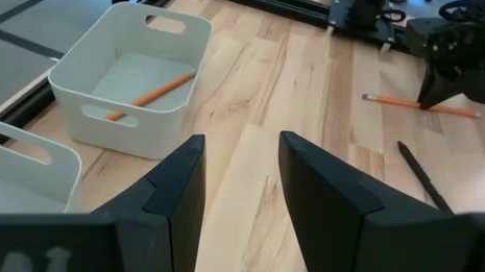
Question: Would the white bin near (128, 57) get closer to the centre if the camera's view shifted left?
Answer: yes

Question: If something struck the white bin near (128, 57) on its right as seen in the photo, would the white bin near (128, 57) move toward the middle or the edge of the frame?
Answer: the edge

